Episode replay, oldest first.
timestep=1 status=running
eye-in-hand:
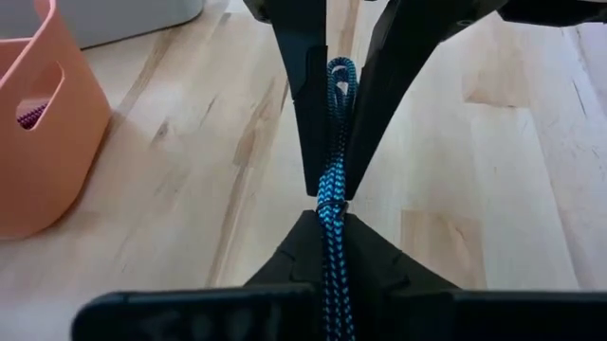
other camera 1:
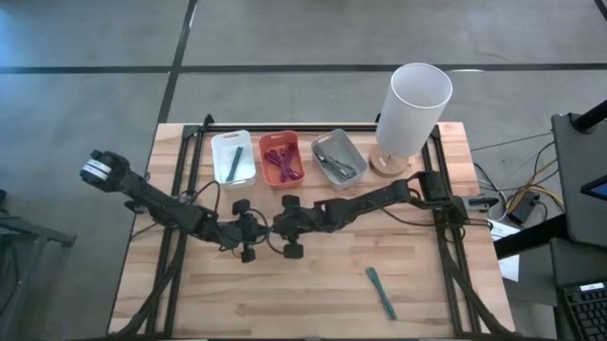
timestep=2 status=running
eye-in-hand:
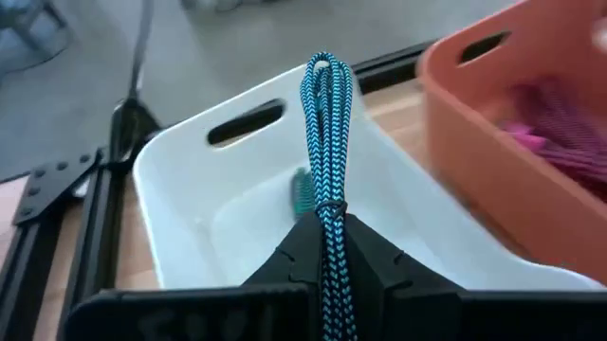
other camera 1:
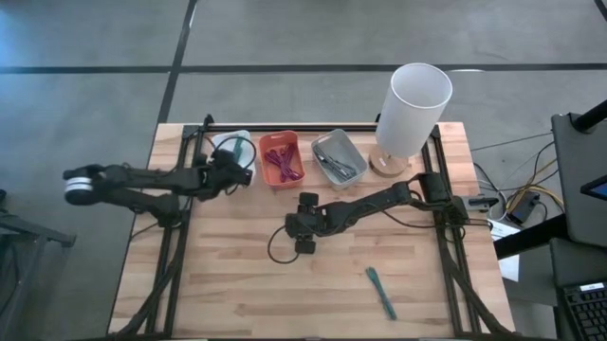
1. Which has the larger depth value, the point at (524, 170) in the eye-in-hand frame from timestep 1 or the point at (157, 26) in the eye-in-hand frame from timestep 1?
The point at (157, 26) in the eye-in-hand frame from timestep 1
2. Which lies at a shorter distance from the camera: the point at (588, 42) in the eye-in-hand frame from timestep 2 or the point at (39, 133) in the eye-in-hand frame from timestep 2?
The point at (588, 42) in the eye-in-hand frame from timestep 2
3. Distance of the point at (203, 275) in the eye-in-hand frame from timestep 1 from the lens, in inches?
6.5 inches
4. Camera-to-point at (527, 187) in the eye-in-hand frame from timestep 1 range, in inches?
7.1 inches
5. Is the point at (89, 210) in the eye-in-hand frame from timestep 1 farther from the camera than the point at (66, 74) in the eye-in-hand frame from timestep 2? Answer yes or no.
No
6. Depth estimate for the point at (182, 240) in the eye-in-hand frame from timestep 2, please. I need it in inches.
6.8 inches
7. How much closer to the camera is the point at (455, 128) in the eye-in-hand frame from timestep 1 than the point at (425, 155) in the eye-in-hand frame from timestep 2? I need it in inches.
1.3 inches
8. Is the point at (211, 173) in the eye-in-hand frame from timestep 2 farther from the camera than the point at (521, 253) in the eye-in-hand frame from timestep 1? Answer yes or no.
Yes
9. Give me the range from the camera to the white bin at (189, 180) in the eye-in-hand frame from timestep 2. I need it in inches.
7.8 inches
